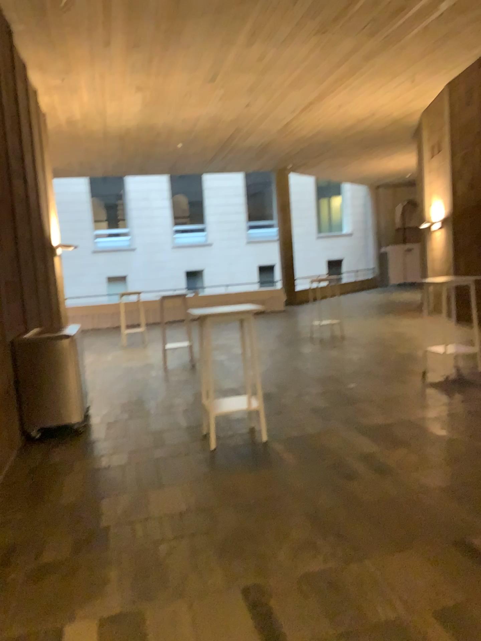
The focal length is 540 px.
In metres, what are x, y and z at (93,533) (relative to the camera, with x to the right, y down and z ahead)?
(-0.89, 1.33, 3.23)

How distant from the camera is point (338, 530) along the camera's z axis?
9.99 feet

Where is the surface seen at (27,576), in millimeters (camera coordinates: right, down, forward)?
(-1124, 1393, 2840)

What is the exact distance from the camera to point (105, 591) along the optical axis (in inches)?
103

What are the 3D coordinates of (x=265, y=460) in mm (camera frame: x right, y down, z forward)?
(207, 1165, 4234)

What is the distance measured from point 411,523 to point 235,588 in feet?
3.68

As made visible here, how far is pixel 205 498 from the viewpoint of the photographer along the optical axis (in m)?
3.62

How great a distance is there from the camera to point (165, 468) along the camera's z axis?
422 centimetres

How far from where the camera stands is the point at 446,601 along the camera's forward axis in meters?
2.36

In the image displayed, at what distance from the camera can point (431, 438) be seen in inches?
173

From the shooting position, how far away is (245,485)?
3781 millimetres

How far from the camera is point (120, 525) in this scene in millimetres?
3303

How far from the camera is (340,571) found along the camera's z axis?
2639mm

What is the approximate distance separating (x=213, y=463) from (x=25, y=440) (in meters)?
1.93
